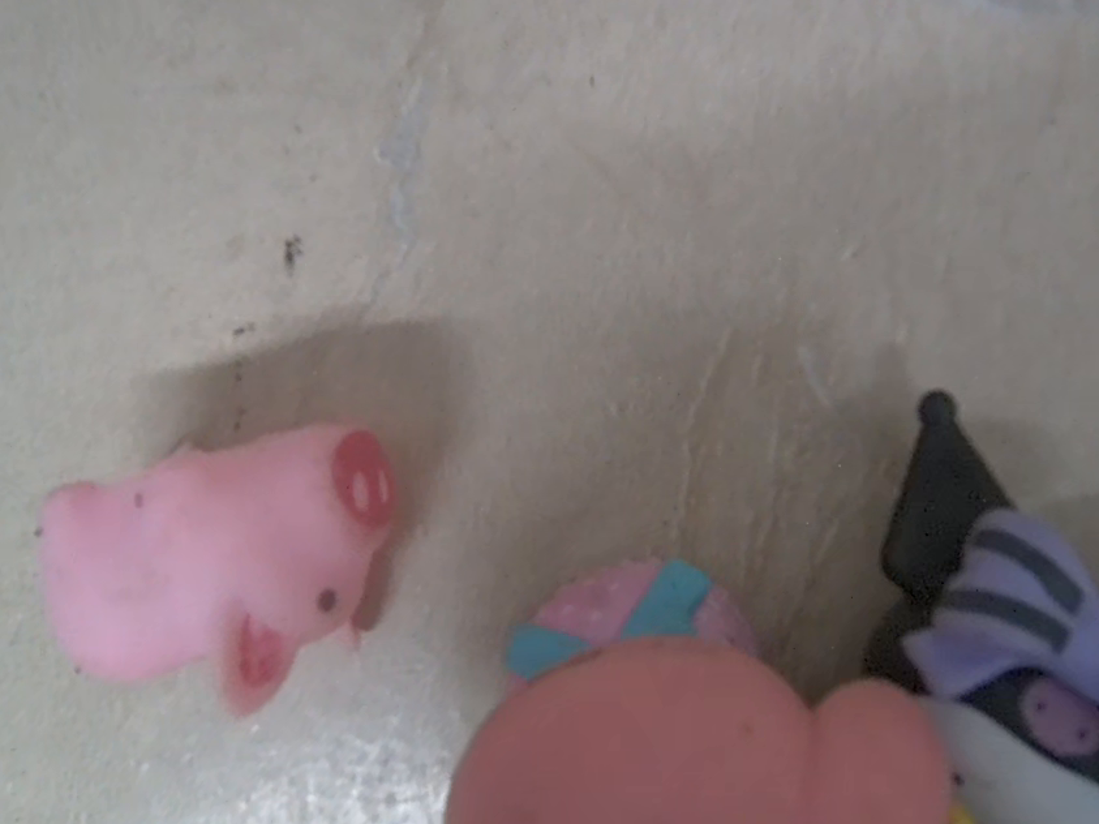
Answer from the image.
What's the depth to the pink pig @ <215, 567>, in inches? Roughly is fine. 4 inches.
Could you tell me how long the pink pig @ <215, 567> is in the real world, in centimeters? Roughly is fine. 4 centimeters.
